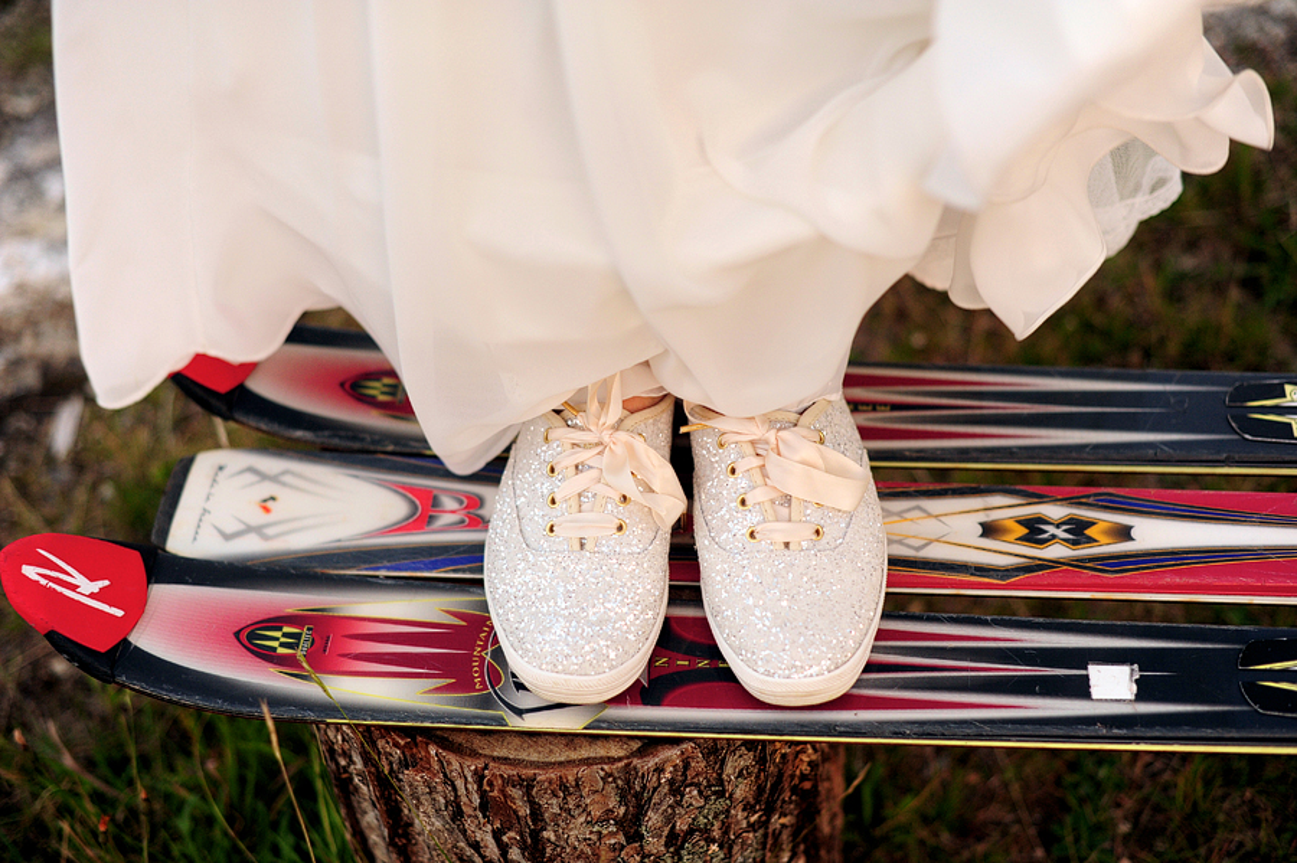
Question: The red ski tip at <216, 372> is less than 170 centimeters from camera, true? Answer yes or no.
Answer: yes

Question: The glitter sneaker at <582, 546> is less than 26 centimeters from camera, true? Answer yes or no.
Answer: no

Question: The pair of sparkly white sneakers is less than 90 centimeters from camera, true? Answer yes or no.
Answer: yes

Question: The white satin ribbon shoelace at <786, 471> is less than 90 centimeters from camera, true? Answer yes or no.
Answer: yes

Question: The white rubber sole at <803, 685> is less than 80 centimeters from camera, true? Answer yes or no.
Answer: yes

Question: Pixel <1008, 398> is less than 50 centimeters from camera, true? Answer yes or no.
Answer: no

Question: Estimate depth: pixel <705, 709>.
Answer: 62.2 centimeters

